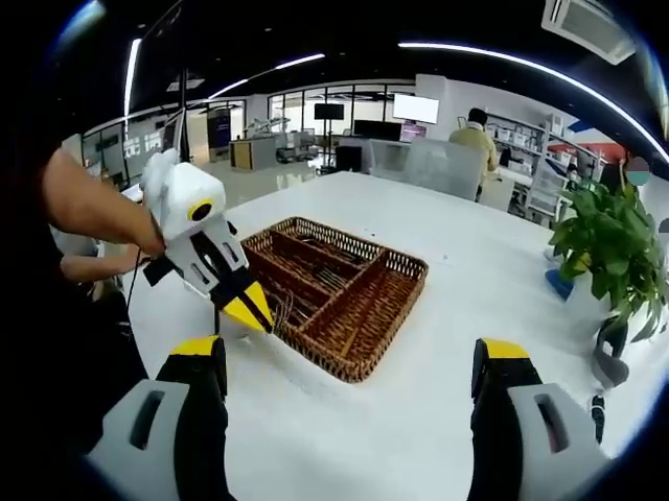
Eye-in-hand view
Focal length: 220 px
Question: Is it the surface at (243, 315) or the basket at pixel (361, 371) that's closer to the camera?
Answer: the surface at (243, 315)

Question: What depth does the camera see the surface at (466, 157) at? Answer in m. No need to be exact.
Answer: 1.02m

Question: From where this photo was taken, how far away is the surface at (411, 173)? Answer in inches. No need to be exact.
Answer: 48in

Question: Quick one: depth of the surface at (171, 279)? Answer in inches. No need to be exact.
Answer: 15in

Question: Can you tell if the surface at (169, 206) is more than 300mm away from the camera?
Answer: nope

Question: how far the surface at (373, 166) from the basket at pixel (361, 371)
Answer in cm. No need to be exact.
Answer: 207cm

